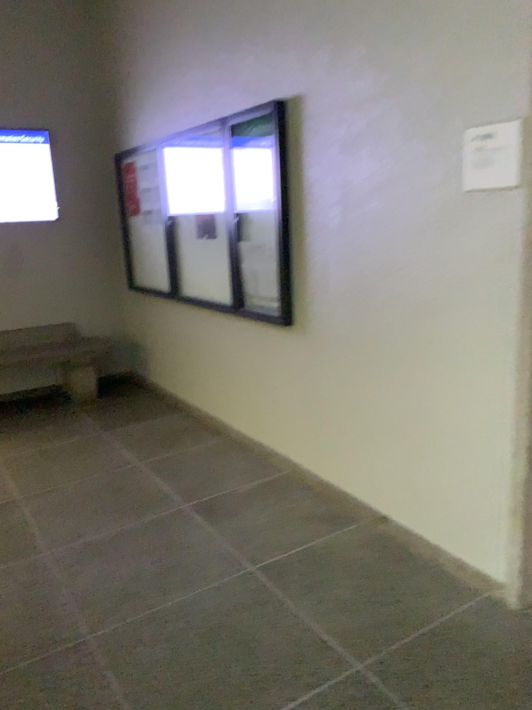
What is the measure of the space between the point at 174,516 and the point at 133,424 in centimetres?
147

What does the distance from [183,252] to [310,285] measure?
4.98 ft

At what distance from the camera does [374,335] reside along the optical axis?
2.62 m

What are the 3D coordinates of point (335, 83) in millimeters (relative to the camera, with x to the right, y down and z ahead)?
(309, -1156, 2580)

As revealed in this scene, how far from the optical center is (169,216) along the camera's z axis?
431 cm

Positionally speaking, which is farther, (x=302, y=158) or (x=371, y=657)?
(x=302, y=158)

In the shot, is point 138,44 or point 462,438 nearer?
point 462,438

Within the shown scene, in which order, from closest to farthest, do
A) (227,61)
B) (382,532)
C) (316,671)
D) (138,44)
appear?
(316,671) < (382,532) < (227,61) < (138,44)

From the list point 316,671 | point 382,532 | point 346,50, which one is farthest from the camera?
point 382,532

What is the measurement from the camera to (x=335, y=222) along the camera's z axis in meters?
2.73

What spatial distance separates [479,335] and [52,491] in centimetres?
241

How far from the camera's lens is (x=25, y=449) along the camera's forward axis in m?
3.89

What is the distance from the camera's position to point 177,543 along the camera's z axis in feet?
8.79

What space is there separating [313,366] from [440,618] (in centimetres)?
136

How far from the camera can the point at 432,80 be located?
7.00 ft

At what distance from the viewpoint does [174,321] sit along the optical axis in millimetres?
4559

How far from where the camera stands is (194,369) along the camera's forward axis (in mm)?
4367

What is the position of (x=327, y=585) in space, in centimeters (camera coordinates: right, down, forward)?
(25, 94, 233)

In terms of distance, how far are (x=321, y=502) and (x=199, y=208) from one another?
2039 millimetres

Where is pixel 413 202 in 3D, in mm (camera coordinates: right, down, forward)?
(580, -566, 2305)

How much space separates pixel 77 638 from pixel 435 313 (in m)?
1.79

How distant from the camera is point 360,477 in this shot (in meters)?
2.87

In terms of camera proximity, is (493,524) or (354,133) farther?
(354,133)
